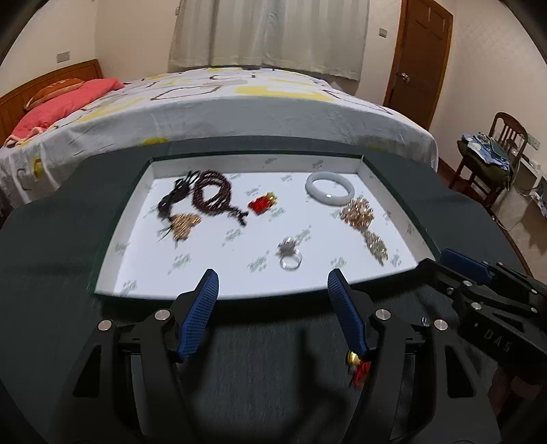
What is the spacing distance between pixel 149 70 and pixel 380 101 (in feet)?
7.35

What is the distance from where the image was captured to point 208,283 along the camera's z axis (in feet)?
0.33

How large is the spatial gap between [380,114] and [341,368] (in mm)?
558

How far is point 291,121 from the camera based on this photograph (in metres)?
0.45

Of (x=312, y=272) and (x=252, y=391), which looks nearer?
(x=252, y=391)

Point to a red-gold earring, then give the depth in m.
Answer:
[262,204], 0.235 m

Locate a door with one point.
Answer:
(420, 58)

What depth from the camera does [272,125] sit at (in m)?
0.45

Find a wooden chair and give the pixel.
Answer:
[483,193]

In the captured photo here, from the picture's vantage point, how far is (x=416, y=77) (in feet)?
4.67

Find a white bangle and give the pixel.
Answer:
(329,188)

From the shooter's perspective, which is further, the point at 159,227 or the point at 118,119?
the point at 118,119

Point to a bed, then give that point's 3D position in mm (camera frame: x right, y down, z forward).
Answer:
(212, 102), at (-139, -267, 411)

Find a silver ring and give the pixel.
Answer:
(290,256)

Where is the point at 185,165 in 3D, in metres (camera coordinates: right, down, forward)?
(-0.123, -0.077, 0.270)

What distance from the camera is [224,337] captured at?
0.451ft

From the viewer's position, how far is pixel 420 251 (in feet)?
0.65

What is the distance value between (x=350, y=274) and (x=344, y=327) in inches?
4.33

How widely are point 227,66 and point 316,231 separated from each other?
5.697 feet

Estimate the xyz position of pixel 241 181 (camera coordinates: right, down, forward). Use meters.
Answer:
(-0.043, -0.052, 0.278)

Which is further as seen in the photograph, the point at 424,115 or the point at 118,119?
the point at 424,115

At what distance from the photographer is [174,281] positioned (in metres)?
0.17

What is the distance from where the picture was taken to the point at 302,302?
166 mm
